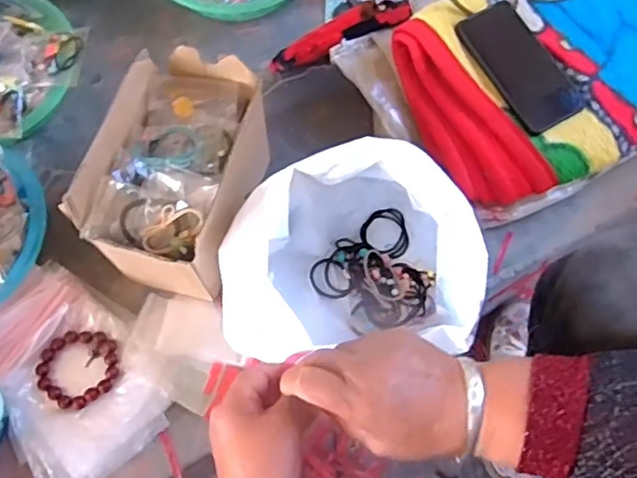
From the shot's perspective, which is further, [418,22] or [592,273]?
[418,22]

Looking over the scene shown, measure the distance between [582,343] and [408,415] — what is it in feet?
0.530

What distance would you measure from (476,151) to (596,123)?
0.140m

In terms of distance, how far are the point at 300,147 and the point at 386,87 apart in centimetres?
13.6

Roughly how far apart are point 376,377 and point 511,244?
41.2cm

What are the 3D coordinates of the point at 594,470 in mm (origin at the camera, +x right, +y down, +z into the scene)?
(161, 135, 353)

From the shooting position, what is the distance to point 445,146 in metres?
0.702

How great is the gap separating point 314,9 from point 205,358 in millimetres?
513

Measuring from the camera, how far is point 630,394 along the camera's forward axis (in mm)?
352

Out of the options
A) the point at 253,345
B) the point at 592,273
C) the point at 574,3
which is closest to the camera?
the point at 592,273

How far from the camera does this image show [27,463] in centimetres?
62.0

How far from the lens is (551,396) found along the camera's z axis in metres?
0.361

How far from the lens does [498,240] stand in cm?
72.8

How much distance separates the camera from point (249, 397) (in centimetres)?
41.9

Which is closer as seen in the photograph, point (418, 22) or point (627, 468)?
point (627, 468)

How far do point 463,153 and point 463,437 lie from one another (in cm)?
40.2

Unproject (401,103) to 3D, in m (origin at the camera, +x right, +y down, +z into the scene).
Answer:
(0.099, -0.162, 0.723)

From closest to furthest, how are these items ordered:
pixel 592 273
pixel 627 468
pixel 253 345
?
pixel 627 468, pixel 592 273, pixel 253 345

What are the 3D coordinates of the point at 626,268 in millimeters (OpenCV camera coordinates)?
(213, 21, 419)

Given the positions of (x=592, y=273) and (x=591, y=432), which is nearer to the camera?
(x=591, y=432)

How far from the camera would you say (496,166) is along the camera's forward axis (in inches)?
27.55

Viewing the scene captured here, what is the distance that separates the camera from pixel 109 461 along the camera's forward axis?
0.617m

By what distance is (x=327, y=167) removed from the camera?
570 mm
